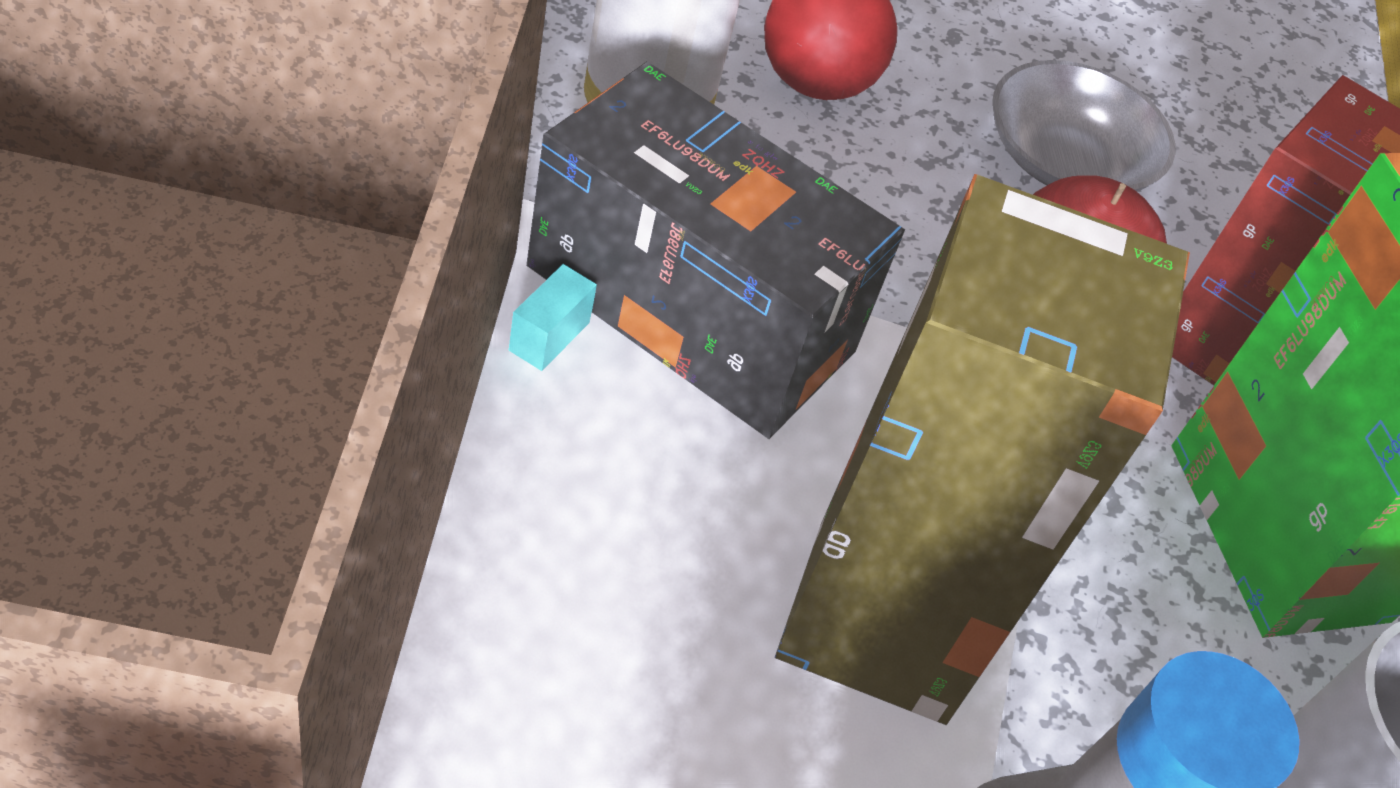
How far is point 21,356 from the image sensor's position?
0.568m

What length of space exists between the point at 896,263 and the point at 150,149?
1.064 ft

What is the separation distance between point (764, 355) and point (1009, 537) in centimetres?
15.3

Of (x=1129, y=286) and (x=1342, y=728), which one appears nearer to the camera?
(x=1129, y=286)

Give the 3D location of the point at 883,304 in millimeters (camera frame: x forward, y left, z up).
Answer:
(673, -81, 40)

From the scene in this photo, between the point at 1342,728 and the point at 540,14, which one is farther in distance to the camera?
the point at 540,14

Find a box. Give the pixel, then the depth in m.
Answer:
[709,244], 0.564 m

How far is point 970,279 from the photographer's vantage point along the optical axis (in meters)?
0.415

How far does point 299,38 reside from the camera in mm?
563

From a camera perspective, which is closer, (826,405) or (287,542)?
(287,542)

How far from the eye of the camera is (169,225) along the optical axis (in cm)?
62.0

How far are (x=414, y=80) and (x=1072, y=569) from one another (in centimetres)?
31.9

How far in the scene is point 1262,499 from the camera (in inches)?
23.29

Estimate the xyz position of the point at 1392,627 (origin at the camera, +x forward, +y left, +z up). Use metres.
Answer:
(0.502, -0.229, -0.077)

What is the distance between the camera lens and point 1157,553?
61.4 centimetres

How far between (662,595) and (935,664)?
10.4 centimetres

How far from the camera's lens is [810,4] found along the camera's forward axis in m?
0.708

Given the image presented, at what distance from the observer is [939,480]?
44.8 cm
